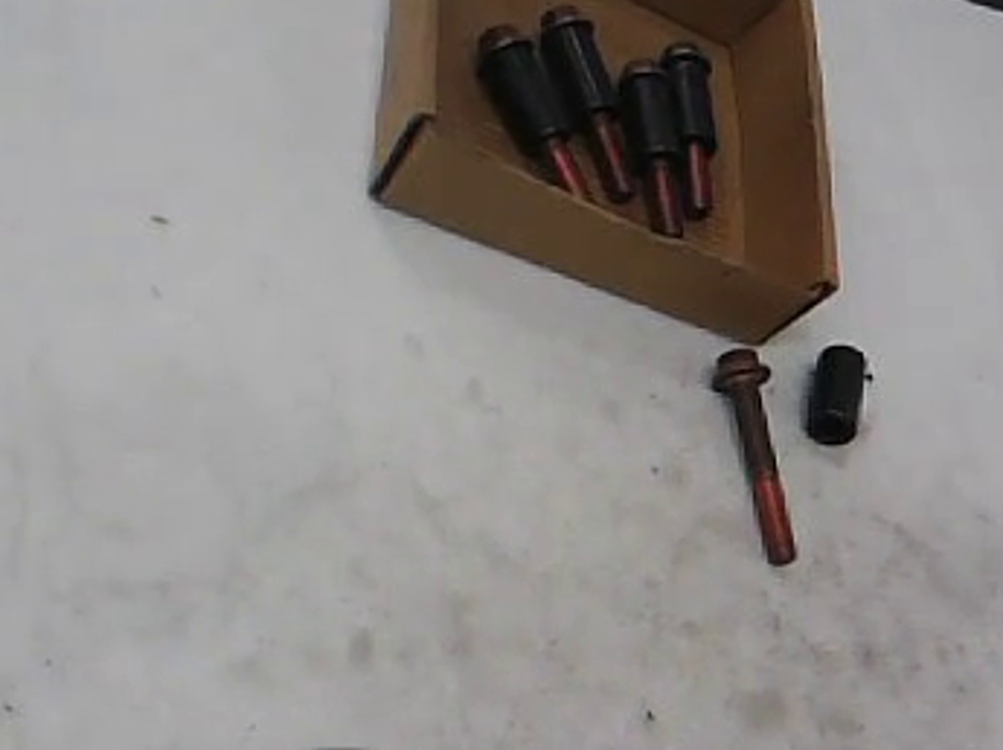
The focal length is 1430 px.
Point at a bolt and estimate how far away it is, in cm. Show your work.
Position in the image: (760, 452)
Edge pixels: (735, 349), (768, 562)
Apparent span = √((768 - 735)² + (562 - 349)²) = 216 px
True span ≈ 7.2 cm
Depth = focal length · true span / apparent span = 1430 · 7.2 / 216 = 47.7 cm
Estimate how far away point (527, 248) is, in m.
0.458
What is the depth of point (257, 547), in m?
0.366
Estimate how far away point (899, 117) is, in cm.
62.7
